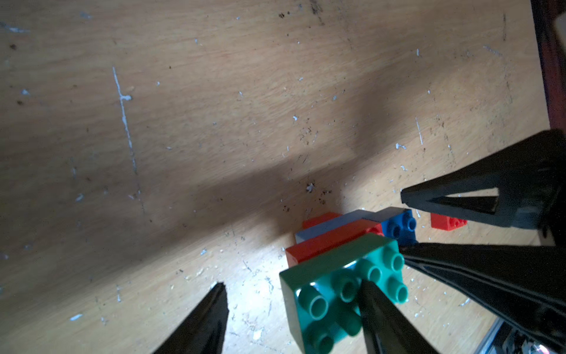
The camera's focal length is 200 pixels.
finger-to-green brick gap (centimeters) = 2
